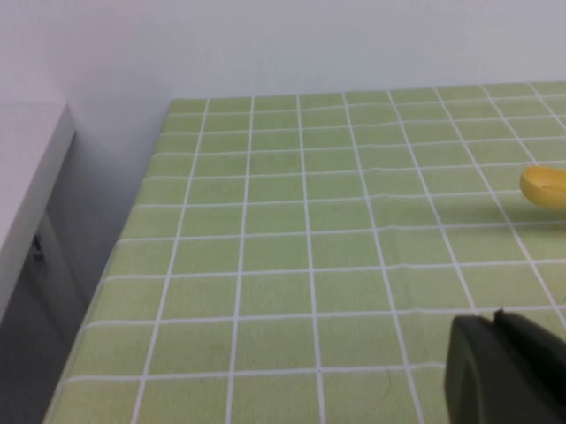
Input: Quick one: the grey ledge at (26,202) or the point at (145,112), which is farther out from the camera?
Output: point at (145,112)
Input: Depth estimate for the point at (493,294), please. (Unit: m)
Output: 0.340
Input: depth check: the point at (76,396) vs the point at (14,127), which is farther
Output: point at (14,127)
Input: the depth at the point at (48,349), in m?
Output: 0.732
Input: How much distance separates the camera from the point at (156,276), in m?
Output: 0.368
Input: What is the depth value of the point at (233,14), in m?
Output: 0.523
